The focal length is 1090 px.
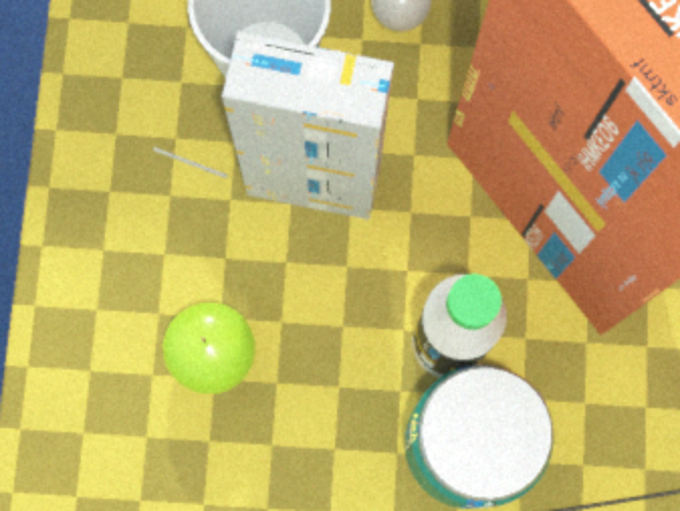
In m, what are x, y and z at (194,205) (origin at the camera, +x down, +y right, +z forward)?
(-0.035, -0.103, 0.777)

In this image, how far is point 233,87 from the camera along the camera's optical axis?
1.985ft

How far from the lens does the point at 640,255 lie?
610 millimetres

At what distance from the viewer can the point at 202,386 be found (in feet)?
2.312

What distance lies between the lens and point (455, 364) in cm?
68.5

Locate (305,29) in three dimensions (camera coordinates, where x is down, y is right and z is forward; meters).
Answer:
(-0.160, -0.024, 0.787)

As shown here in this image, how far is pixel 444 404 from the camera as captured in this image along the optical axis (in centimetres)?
64.9

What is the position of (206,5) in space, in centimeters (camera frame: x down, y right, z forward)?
(-16.7, -8.9, 74.4)

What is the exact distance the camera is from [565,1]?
0.507 m

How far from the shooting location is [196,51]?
2.643ft

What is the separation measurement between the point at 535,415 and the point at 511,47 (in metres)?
0.216

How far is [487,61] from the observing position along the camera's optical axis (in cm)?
63.1

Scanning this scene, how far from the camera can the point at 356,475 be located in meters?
0.731
